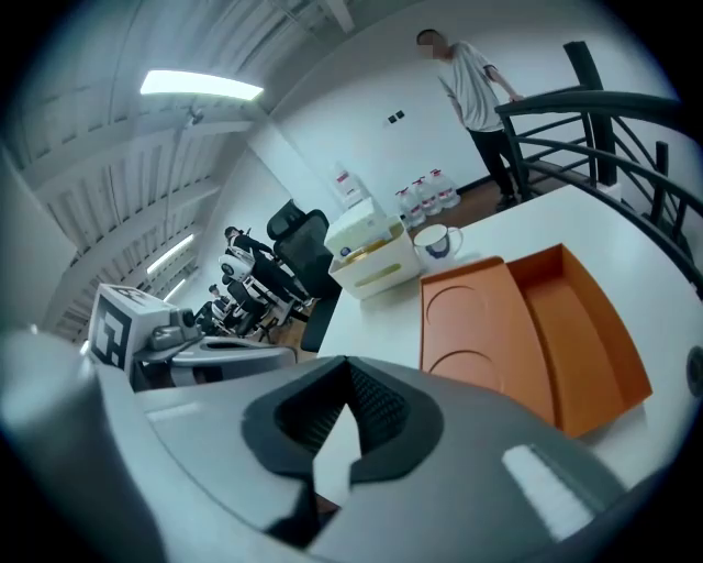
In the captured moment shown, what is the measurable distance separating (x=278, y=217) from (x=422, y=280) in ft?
3.596

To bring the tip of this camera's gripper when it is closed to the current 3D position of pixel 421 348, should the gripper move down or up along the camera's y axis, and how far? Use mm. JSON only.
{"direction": "down", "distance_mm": 41}

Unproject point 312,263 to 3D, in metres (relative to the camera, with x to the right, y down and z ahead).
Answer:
(-0.268, -0.101, 1.193)

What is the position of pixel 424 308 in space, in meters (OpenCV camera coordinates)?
(0.118, 0.049, 0.243)

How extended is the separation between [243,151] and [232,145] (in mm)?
250

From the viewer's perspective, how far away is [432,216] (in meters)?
2.130

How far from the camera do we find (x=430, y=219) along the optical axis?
2104 mm

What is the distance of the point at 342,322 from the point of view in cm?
47.0

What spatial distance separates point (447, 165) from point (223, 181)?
3957mm

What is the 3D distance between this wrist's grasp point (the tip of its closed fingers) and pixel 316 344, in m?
0.934

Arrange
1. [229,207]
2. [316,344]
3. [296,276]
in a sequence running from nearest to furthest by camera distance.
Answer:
1. [316,344]
2. [296,276]
3. [229,207]

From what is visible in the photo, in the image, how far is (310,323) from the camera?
1.182m

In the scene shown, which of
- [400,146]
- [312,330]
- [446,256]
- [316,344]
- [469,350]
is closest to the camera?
[469,350]

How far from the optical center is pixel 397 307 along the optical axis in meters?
0.381

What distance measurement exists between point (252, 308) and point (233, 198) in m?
2.292

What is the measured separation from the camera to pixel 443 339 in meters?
0.192

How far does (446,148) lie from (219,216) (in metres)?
4.517

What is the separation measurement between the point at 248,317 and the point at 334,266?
8.867 ft

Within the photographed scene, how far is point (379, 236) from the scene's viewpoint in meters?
0.351

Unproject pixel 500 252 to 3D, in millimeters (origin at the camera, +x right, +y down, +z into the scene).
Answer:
(331, -54, 285)

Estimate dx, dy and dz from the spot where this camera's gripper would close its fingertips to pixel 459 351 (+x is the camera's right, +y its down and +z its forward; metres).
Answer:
(0.140, 0.036, 0.061)

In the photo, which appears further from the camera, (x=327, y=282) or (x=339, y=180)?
(x=339, y=180)

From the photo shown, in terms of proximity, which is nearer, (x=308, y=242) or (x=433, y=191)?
(x=308, y=242)

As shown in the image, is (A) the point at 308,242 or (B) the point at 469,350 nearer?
(B) the point at 469,350

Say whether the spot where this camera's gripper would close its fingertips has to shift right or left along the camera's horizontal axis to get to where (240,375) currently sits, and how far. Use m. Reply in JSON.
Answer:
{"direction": "left", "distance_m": 0.080}

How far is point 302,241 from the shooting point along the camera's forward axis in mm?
1127

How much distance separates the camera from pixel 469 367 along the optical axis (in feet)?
0.481
